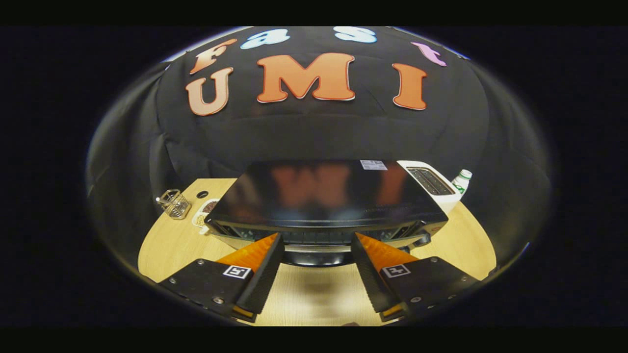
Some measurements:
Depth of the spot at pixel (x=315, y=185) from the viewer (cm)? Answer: About 28.4 centimetres
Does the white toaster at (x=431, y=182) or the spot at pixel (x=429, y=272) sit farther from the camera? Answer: The white toaster at (x=431, y=182)
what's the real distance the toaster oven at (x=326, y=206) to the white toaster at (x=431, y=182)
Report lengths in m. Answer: About 0.344 metres
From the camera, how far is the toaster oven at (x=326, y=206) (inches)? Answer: About 9.2 inches
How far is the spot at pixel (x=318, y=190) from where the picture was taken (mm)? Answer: About 270 millimetres
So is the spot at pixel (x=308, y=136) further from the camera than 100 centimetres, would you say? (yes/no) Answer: No
